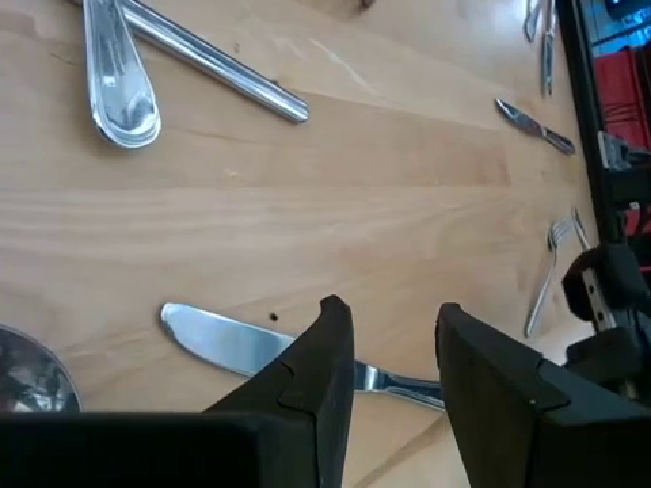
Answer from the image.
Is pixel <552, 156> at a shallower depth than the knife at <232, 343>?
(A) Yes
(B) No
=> B
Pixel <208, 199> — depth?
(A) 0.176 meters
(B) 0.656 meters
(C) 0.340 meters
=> A
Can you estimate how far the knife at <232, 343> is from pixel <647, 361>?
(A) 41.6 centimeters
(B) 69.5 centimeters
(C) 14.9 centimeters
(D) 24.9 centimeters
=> D
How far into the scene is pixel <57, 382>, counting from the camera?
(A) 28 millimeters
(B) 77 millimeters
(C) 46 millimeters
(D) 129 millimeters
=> D
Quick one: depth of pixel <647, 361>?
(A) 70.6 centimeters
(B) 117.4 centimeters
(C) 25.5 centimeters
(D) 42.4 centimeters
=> C
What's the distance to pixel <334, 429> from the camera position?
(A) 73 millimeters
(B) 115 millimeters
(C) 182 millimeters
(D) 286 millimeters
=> A
